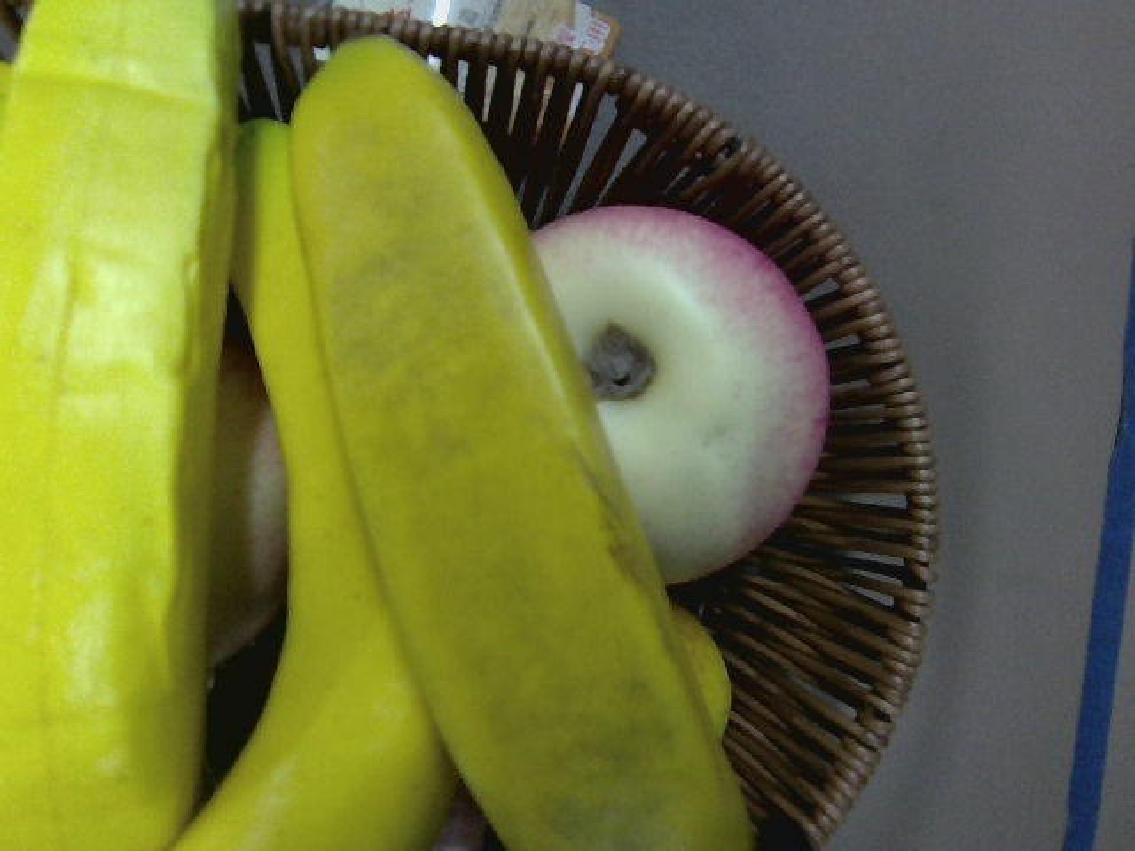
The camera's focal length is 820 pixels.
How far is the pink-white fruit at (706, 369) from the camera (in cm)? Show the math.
Actual span ≈ 6.7 cm
Endpoints: (646, 207), (768, 535)
Apparent span = √((768 - 646)² + (535 - 207)²) = 350 px
Depth = focal length × actual span / apparent span = 820 × 6.7 / 350 = 15.7 cm
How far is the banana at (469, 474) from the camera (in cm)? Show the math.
Actual span ≈ 3.7 cm
Endpoints: (362, 515), (599, 425)
Apparent span = √((599 - 362)² + (515 - 425)²) = 254 px
Depth = focal length × actual span / apparent span = 820 × 3.7 / 254 = 11.9 cm
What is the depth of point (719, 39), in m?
0.22
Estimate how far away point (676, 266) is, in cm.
15.0
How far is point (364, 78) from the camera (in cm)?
13.1
